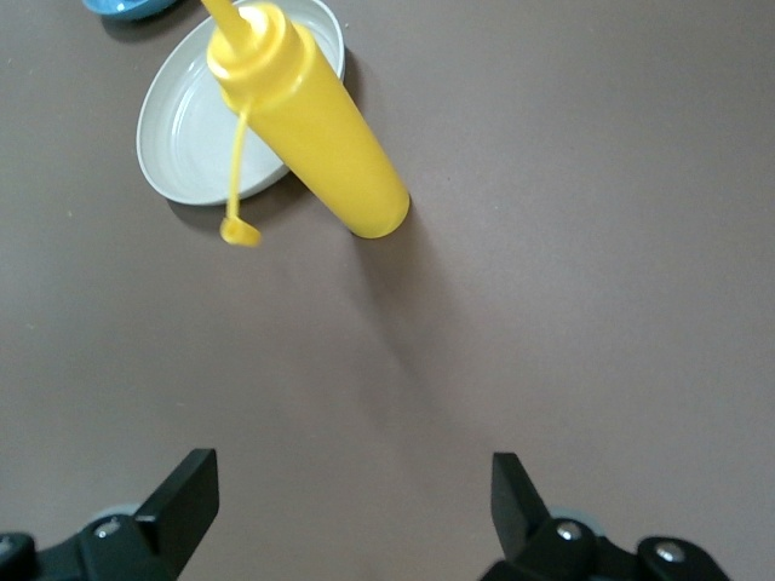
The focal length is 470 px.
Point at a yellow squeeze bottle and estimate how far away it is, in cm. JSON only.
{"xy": [281, 85], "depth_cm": 18.6}
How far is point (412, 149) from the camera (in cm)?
32.2
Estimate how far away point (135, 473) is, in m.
0.337
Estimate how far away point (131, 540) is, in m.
0.102
